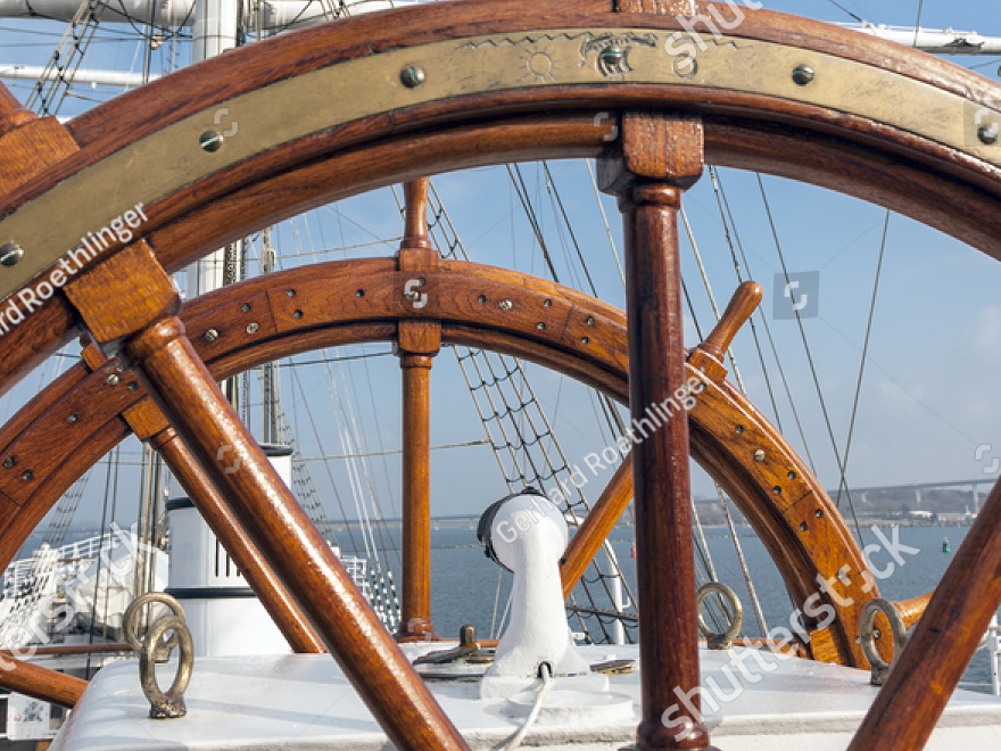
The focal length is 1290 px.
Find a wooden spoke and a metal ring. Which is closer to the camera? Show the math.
Wooden spoke: at (660, 366), depth ≈ 111.7 cm
Metal ring: at (155, 660), depth ≈ 148.1 cm
Comparison: 111.7 < 148.1
Answer: wooden spoke
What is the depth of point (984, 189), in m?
1.163
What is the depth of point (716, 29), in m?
1.139
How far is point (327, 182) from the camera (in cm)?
112.1
